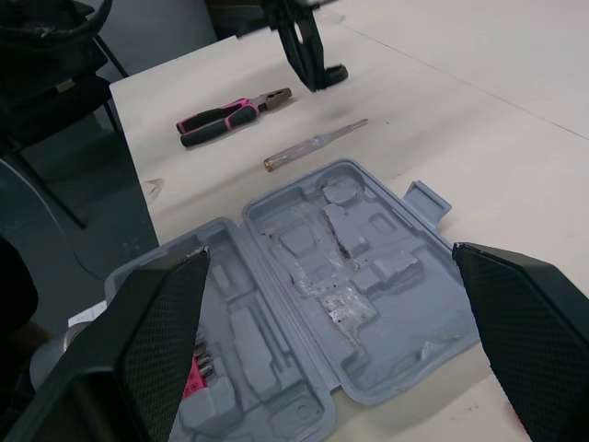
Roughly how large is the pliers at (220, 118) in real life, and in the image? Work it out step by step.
Actual size ≈ 15.5 cm
Endpoints: (181, 136), (290, 89)
Apparent size = √((290 − 181)² + (136 − 89)²) = 119 px
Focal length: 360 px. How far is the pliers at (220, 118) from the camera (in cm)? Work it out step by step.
Depth = focal length × actual size ÷ apparent size = 360 × 15.5 ÷ 119 = 46.9 cm
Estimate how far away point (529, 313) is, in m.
0.069
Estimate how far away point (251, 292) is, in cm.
27.6
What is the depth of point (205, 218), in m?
0.363
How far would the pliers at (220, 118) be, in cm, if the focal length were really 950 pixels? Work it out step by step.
Depth = focal length × actual size ÷ apparent size = 950 × 15.5 ÷ 119 = 123.7 cm
